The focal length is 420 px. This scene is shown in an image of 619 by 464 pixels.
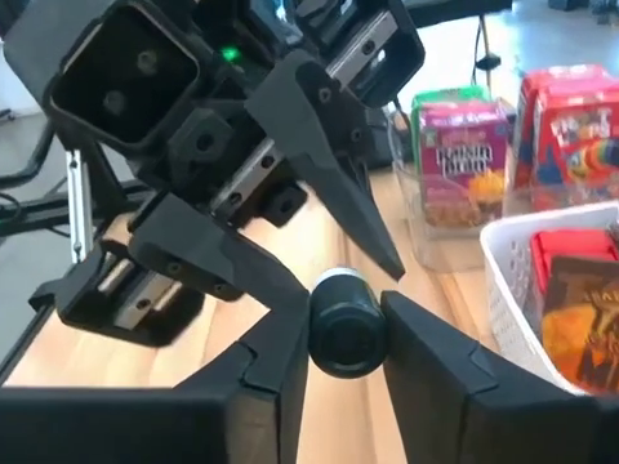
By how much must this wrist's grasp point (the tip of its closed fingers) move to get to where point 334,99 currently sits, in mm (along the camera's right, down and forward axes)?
(-2, -69, 49)

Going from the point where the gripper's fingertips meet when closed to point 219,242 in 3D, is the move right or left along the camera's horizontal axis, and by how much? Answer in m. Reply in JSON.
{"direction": "left", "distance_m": 0.044}

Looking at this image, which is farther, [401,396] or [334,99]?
[334,99]

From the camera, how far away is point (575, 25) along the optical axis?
3915 millimetres

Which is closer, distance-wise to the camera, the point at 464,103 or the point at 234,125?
the point at 234,125

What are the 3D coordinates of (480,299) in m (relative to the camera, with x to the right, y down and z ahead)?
(0.147, 0.058, 0.357)

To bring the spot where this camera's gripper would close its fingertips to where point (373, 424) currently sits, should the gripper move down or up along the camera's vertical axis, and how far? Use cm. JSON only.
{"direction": "down", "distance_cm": 11.3}

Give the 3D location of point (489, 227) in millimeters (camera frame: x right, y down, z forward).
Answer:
(127, -3, 293)

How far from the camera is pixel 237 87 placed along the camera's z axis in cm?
16.5

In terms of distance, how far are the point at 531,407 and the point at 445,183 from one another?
36.4 centimetres

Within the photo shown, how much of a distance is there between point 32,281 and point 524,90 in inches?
90.02

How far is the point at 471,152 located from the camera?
368mm

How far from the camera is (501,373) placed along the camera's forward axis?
0.06 metres

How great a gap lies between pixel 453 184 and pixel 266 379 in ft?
1.18

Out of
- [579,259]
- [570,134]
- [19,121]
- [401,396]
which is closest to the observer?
[401,396]

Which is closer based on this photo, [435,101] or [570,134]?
[570,134]

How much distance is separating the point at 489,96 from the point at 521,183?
0.10 meters

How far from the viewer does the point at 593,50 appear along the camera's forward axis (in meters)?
3.26

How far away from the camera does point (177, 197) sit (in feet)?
0.50

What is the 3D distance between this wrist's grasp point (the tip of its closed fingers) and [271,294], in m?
0.04

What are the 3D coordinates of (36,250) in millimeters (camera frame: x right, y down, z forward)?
(-1498, 103, 2291)

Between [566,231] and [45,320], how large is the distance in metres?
0.50

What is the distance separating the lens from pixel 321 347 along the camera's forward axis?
9.4cm

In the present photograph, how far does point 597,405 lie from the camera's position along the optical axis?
35 millimetres

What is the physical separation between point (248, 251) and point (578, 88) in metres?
0.36

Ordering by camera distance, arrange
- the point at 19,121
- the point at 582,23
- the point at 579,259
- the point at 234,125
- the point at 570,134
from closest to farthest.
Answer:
1. the point at 234,125
2. the point at 579,259
3. the point at 570,134
4. the point at 582,23
5. the point at 19,121

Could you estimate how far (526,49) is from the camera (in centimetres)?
359.9
